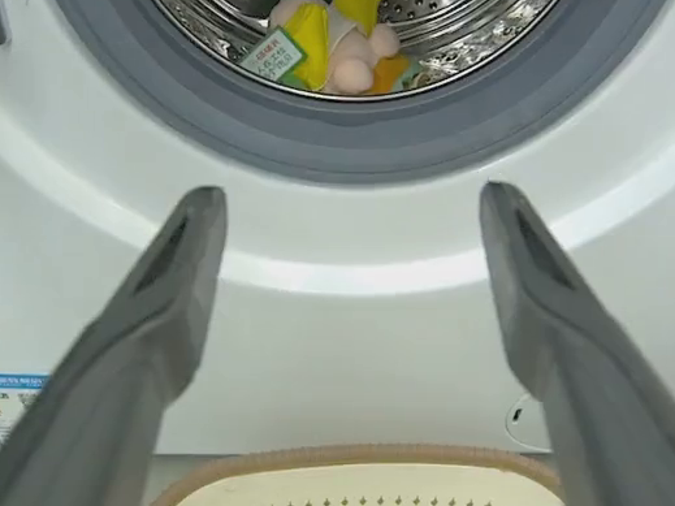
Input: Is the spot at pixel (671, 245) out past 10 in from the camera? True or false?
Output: True
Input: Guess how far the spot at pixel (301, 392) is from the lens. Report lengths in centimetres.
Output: 51.7 cm or so.
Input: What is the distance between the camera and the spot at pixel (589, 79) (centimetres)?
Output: I'd estimate 34.7 cm.
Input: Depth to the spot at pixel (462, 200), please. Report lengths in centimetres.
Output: 41.0 cm, roughly.
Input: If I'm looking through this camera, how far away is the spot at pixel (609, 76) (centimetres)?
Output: Somewhere near 34.8 cm.
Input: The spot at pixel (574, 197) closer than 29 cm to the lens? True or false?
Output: False
